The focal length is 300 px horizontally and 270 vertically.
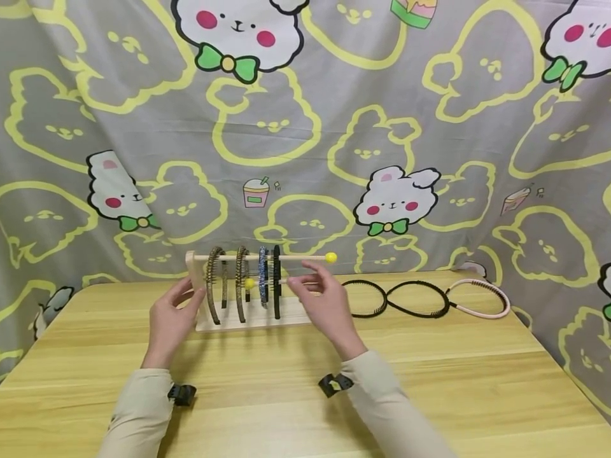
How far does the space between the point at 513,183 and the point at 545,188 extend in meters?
0.058

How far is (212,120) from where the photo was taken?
549 millimetres

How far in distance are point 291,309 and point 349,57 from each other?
0.550m

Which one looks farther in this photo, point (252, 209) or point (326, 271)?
point (252, 209)

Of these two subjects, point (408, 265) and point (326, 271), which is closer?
point (326, 271)

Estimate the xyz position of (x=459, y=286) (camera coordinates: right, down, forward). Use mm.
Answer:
(384, 160, 716)

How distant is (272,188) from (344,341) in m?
0.377

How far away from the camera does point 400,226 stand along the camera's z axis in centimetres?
70.9

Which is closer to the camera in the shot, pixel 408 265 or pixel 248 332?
pixel 248 332

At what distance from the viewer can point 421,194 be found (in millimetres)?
670

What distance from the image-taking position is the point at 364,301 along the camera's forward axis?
685mm

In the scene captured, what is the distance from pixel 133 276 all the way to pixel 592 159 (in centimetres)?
96.7

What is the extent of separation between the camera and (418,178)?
0.652 m

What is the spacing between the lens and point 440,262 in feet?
2.507

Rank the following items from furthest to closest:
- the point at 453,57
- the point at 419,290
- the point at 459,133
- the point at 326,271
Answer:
the point at 419,290 → the point at 459,133 → the point at 453,57 → the point at 326,271

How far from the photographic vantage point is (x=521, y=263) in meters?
0.633

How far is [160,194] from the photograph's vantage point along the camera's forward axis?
58.5 cm

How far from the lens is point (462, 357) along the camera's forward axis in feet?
1.822

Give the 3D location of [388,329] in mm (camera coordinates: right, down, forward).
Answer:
(176, 236, 615)

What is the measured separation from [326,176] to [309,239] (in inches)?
6.98

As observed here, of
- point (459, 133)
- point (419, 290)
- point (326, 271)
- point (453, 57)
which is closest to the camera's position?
point (326, 271)

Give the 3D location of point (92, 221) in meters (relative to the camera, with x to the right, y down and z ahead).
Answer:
(-0.434, -0.017, 0.631)

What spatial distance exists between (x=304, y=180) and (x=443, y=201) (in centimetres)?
33.6
